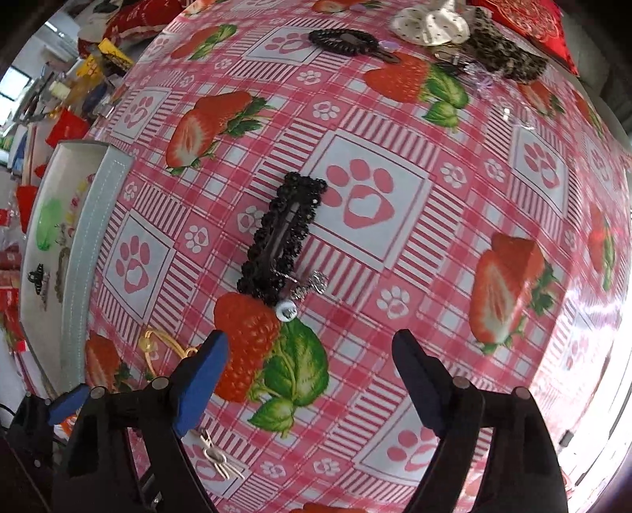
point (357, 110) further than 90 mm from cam Yes
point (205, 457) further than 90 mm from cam Yes
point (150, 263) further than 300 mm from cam No
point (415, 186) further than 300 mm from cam No
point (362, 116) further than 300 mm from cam No
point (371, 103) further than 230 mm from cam No
